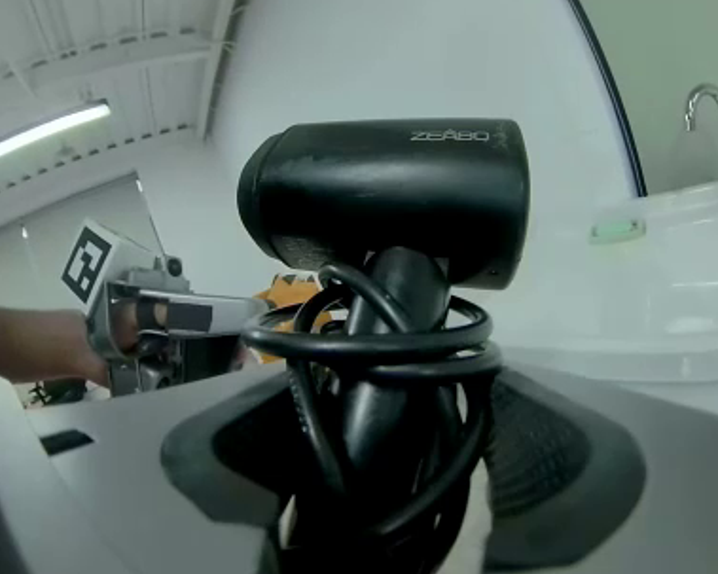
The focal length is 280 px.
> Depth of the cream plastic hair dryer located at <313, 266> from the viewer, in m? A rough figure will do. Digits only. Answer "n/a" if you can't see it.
n/a
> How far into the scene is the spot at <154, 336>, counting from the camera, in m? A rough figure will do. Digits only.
0.22
